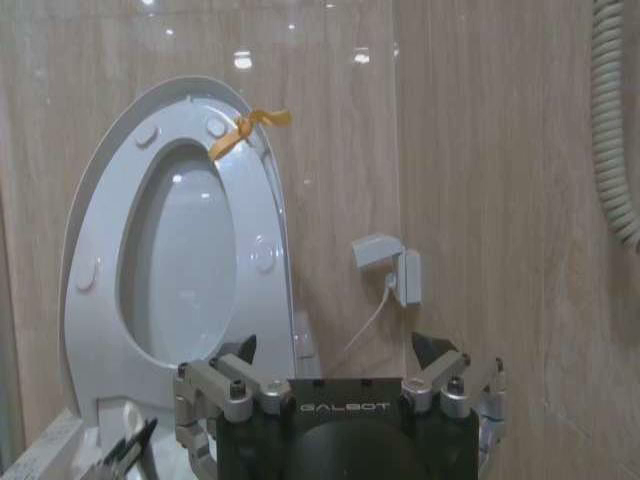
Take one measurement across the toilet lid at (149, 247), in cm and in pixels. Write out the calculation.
True size ≈ 38.0 cm
Edge pixels: (63, 253), (285, 238)
Apparent size = √((285 − 63)² + (253 − 238)²) = 223 px
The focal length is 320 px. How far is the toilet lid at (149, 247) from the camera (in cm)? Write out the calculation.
Distance = focal length × true size ÷ apparent size = 320 × 38.0 ÷ 223 = 54.5 cm
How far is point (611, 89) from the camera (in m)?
0.271
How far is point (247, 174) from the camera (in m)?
0.564
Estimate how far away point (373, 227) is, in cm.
83.8
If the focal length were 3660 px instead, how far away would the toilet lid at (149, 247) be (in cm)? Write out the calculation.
Distance = focal length × true size ÷ apparent size = 3660 × 38.0 ÷ 223 = 623.7 cm
